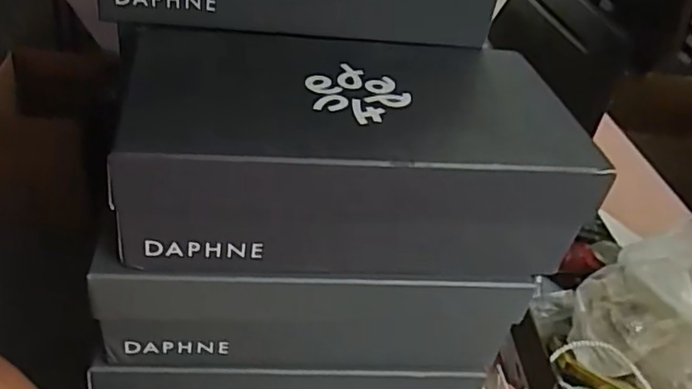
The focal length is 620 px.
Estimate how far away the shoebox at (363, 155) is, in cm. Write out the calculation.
Endpoints: (108, 158), (615, 172)
True span: about 35.6 cm
Apparent span = sqrt((615 - 108)^2 + (172 - 158)^2) = 507 px
Depth = focal length * true span / apparent span = 620 * 35.6 / 507 = 43.5 cm
